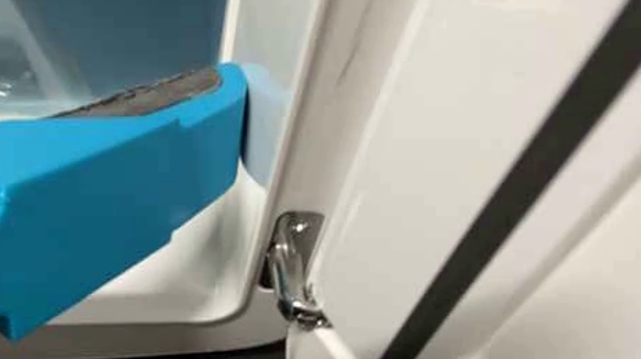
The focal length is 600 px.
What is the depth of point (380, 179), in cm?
11.5
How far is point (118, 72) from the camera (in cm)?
25.3
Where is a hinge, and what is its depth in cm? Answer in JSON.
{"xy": [294, 236], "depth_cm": 14.8}
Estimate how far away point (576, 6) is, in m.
0.07
